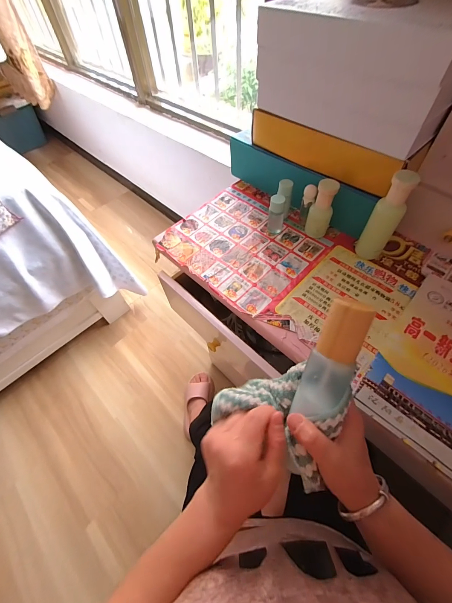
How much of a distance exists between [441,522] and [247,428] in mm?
468

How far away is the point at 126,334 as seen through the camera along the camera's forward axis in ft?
4.192

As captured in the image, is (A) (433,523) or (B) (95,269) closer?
(A) (433,523)

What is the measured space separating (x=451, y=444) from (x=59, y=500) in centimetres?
114.1

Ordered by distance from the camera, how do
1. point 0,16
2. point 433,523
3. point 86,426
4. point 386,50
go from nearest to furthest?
point 386,50
point 433,523
point 86,426
point 0,16

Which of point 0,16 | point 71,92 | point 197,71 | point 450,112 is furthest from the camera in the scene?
point 71,92

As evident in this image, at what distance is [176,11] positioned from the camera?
3.537 ft

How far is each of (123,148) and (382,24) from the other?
161.3 cm

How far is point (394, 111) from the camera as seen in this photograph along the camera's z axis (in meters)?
0.386

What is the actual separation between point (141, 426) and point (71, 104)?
6.723 ft

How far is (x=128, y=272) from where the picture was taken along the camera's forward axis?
45.87 inches

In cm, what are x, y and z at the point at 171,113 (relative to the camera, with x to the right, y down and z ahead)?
(-26.2, -90.0, 128.5)

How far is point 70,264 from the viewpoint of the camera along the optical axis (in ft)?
3.110

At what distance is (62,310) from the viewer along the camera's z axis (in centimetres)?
104.8

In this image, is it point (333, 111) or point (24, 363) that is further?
point (24, 363)

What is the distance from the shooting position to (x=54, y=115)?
2.119 meters

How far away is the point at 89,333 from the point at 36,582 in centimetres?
84.3

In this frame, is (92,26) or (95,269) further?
(92,26)

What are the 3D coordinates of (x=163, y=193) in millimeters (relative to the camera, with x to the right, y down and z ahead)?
(-369, -640, 1600)

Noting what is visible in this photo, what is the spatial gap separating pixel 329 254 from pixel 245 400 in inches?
13.77

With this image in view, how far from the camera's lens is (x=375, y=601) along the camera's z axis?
0.212 m

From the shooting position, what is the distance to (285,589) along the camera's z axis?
0.227 metres

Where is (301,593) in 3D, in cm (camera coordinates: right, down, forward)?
(6.0, 23.2, 21.6)
